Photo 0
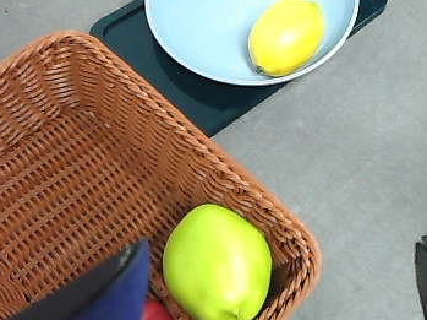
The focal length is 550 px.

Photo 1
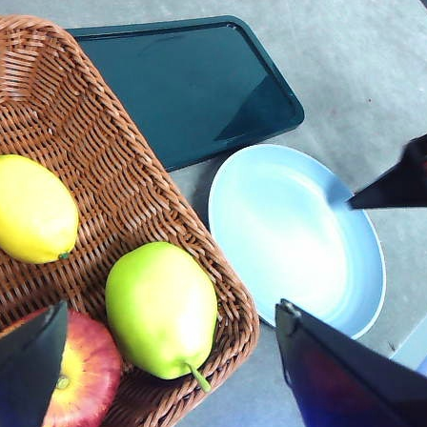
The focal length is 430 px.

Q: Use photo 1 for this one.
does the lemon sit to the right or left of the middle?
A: left
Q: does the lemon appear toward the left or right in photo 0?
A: right
